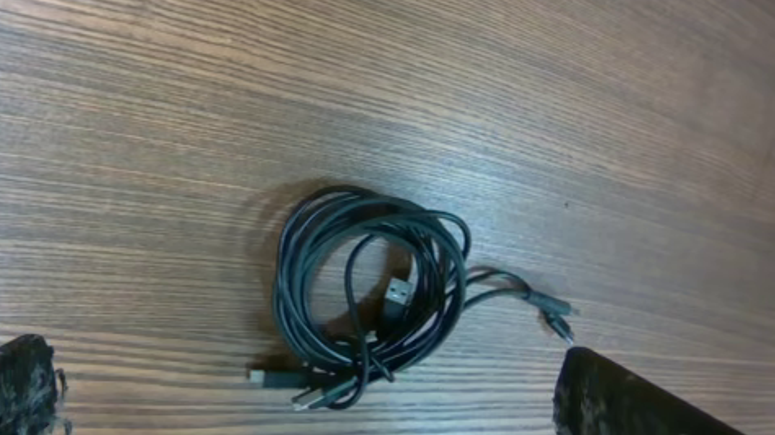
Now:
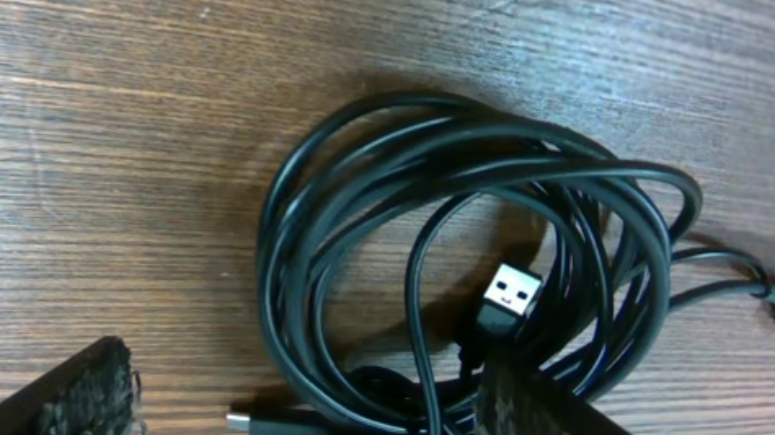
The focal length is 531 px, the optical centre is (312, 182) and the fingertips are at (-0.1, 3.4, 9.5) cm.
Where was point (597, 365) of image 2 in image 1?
[432, 336]
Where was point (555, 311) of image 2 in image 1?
[420, 300]
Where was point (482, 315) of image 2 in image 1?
[385, 308]
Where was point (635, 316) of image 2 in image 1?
[450, 302]
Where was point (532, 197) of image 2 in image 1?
[399, 237]
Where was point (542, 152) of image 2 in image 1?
[401, 211]
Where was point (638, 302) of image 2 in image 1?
[452, 294]
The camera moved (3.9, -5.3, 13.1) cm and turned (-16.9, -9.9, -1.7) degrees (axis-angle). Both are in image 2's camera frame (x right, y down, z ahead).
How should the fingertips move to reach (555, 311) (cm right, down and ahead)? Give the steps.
Match in image 1: (420, 300)
Lens distortion: small
With the camera's turn undone = (420, 300) rotated by (16.9, 9.9, 1.7) degrees = (516, 148)
Disparity in y = 148 - 311 = -163 px
Pixels from centre = 148 - 182 = -34 px
Depth = (focal length · move down - pixels from centre · move ahead) / disparity = (531 · (-5.3) - (-34) · 13.1) / (-163) = (-2814.3 - (-445.4)) / (-163) = -2368.9 / (-163) = 14.5 cm
Right of the camera = (x - centre x) · depth / focal length = (555 - 312) · 14.5 / 531 = 6.6 cm
Down from the camera = (y - centre y) · depth / focal length = (311 - 182) · 14.5 / 531 = 3.5 cm
Offset = (right, down, depth) - fingertips = (6.6, 3.5, 14.5) - (-0.1, 3.4, 9.5) = (6.7, 0.1, 5.0) cm
Between the fingers? no
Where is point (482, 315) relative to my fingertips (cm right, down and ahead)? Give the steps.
Match in image 1: (385, 308)
Lens distortion: small
With the camera's turn undone = (385, 308) rotated by (16.9, 9.9, 1.7) degrees = (478, 154)
Disparity in y = 154 - 315 = -161 px
Pixels from centre = 154 - 182 = -28 px
Depth = (focal length · move down - pixels from centre · move ahead) / disparity = (531 · (-5.3) - (-28) · 13.1) / (-161) = (-2814.3 - (-366.8)) / (-161) = -2447.5 / (-161) = 15.2 cm
Right of the camera = (x - centre x) · depth / focal length = (482 - 312) · 15.2 / 531 = 4.9 cm
Down from the camera = (y - centre y) · depth / focal length = (315 - 182) · 15.2 / 531 = 3.8 cm
Offset = (right, down, depth) - fingertips = (4.9, 3.8, 15.2) - (-0.1, 3.4, 9.5) = (5.0, 0.4, 5.7) cm
Between the fingers? no
